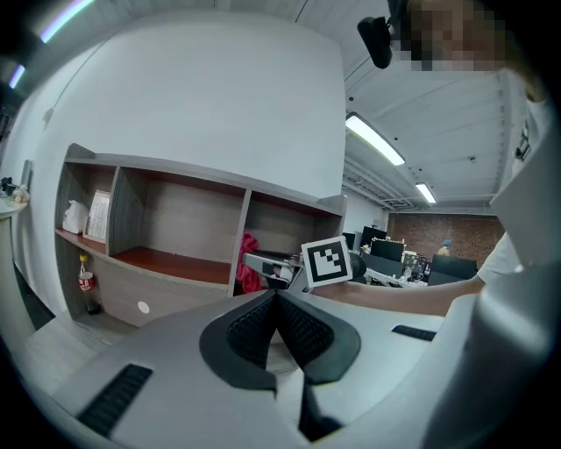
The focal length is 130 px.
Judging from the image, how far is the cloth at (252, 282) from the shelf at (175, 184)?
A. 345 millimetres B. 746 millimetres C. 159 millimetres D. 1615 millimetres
A
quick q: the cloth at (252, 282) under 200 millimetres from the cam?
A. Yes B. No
B
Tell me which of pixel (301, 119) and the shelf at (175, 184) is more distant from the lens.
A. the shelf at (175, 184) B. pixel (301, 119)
B
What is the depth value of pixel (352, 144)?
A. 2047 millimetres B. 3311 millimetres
A
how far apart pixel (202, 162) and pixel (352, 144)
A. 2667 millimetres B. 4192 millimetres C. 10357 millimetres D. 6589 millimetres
A
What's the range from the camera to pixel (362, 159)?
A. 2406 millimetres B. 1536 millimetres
A
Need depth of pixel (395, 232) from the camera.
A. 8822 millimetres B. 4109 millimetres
B
